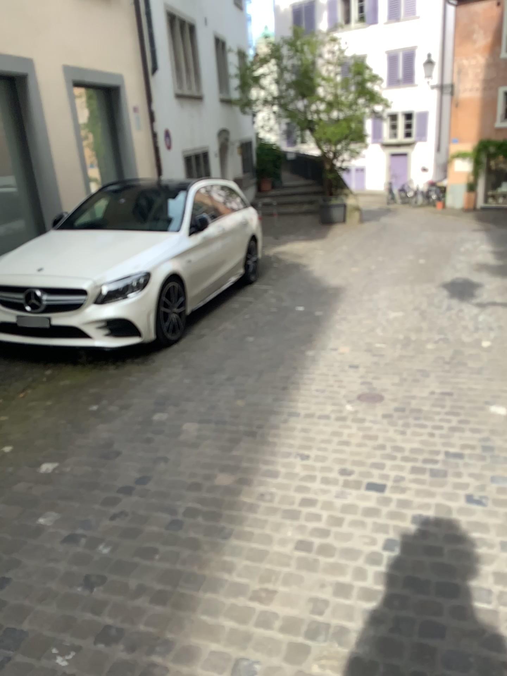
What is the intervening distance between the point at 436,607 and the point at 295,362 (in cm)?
266

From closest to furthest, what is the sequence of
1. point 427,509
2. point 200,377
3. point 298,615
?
point 298,615
point 427,509
point 200,377

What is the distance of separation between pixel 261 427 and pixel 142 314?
176 cm

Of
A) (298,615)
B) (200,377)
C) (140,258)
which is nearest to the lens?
(298,615)

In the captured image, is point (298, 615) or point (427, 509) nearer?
point (298, 615)

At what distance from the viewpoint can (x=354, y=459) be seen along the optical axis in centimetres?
295

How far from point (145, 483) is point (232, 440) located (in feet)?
1.97

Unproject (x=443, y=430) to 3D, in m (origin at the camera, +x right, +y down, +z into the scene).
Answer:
(1.10, 0.57, 3.20)

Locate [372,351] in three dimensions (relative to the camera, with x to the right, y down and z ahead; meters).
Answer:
(1.00, 0.17, 4.64)

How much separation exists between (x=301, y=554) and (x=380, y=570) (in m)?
0.32

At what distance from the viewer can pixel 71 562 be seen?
7.55ft

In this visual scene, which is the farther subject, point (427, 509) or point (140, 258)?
point (140, 258)

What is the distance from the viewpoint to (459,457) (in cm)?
291

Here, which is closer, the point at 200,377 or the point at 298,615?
the point at 298,615

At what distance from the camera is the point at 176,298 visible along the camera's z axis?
4.98 m

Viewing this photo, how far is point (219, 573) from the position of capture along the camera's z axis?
2.18 meters

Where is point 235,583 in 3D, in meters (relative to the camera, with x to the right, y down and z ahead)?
(-0.07, 0.96, 2.12)

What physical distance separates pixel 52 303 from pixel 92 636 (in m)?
3.11

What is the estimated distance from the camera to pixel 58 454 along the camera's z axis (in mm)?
3234

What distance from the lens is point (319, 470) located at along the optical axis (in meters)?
2.87

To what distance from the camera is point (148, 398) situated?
3.97 meters

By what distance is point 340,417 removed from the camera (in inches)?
136

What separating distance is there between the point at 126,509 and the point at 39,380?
2223 mm
